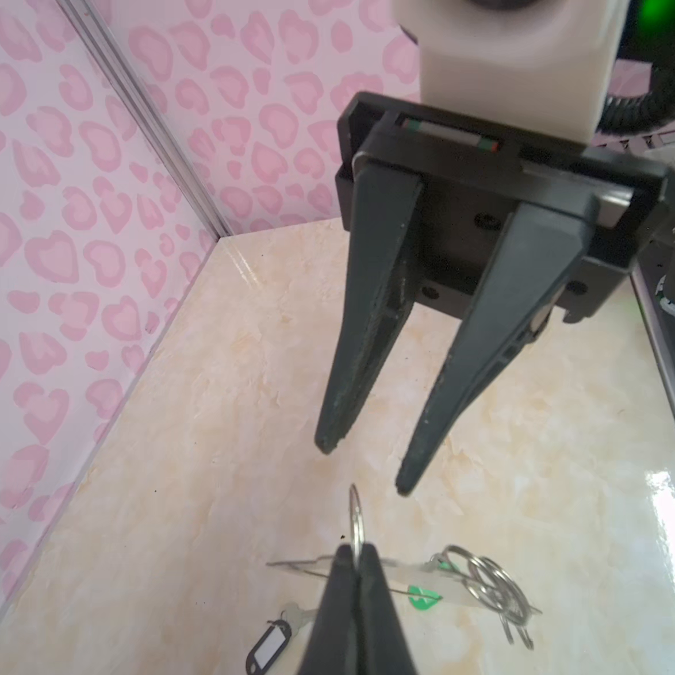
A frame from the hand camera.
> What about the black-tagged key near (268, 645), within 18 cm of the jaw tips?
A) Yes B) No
B
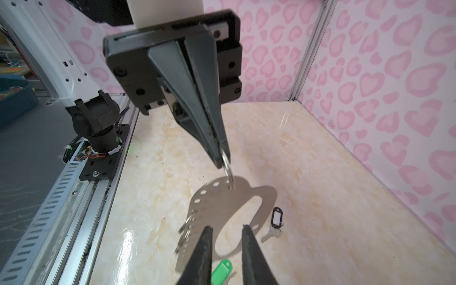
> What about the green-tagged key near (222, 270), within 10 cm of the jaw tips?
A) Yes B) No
B
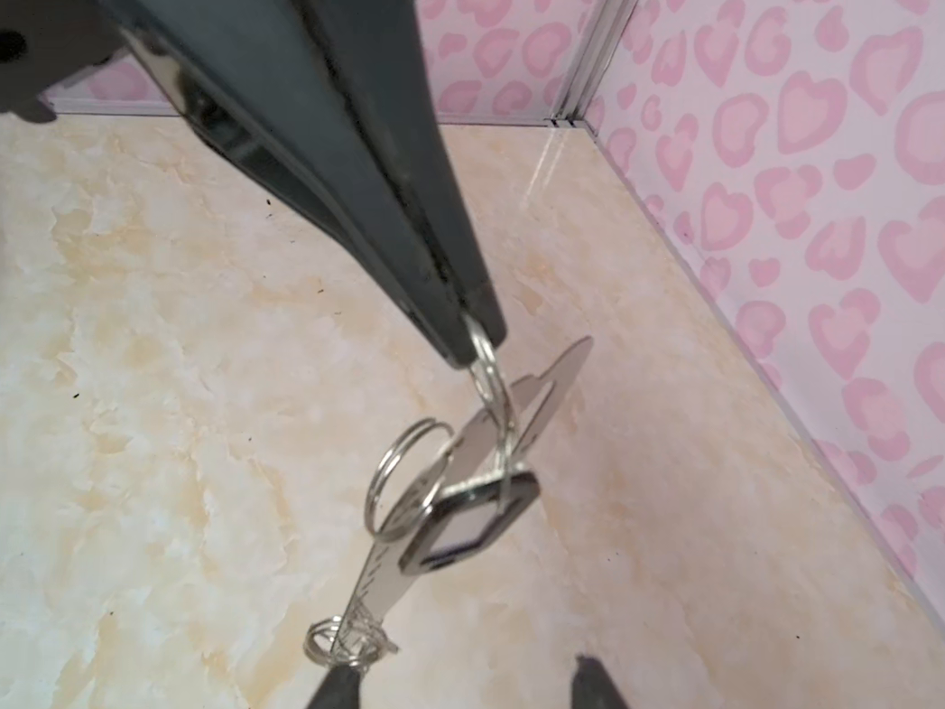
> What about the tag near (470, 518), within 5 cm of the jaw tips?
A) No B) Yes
B
